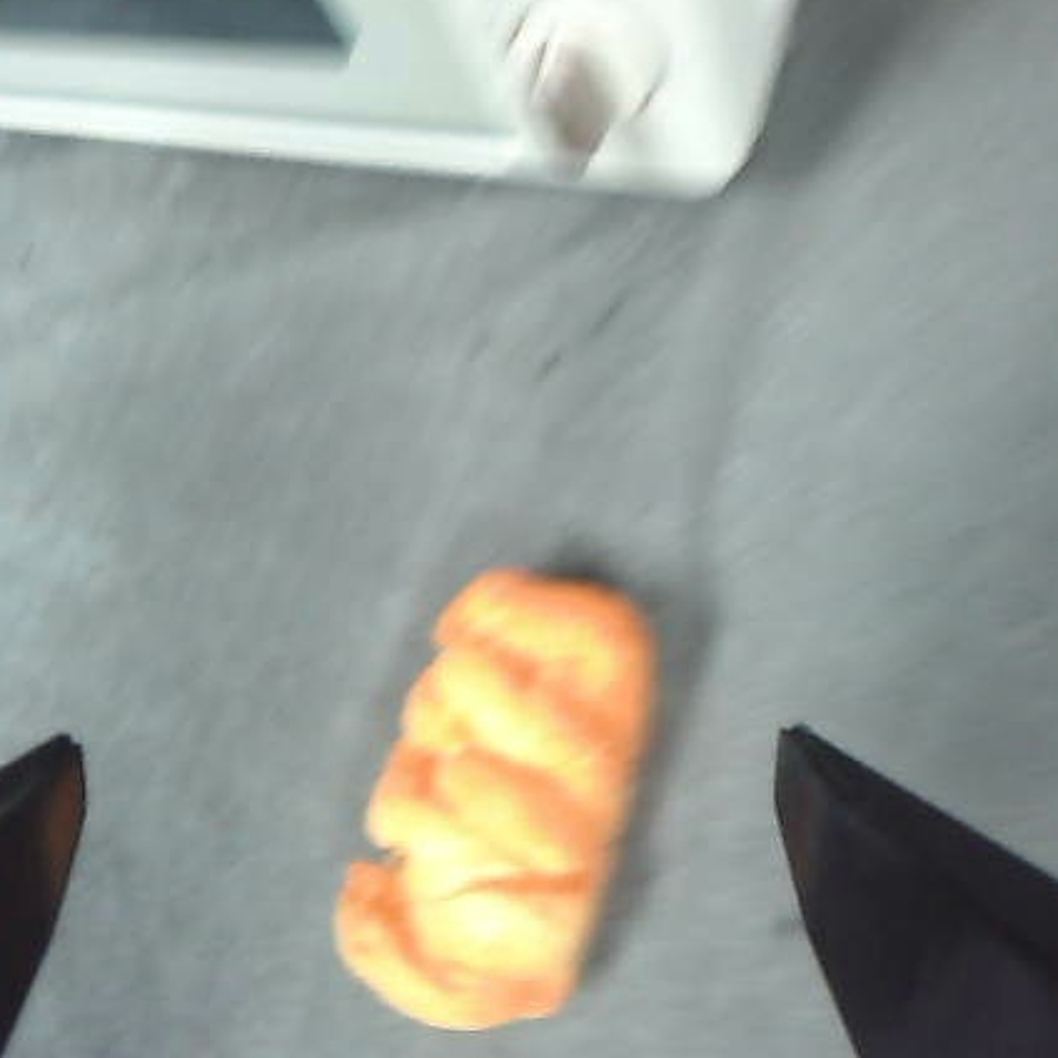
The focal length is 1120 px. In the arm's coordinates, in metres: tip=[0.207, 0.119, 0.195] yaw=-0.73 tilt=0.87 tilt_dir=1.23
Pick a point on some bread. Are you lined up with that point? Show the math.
Bread: pixel (502, 799)
Where the gripper would land if it went straight down: (719, 895)
Gap right in the picture: about -0.038 m
Gap up in the picture: about 0.017 m
Picture right, in the arm's axes = (cos(yaw), sin(yaw)) = (cos(-0.73), sin(-0.73)) = (0.745, -0.667)
Picture up, in the arm's axes = (-sin(yaw), cos(yaw)) = (0.667, 0.745)
Move = gap right * picture right + gap up * picture up = -0.038 * (0.745, -0.667) + 0.017 * (0.667, 0.745) = (-0.017, 0.038) m
Goal = tip + move = (0.207, 0.119) + (-0.017, 0.038) = (0.190, 0.157) m
Length of the move = sqrt((-0.017)^2 + 0.038^2) = 0.042 m
Lined up (within 0.02 m)? 0.042 >= 0.02, so no
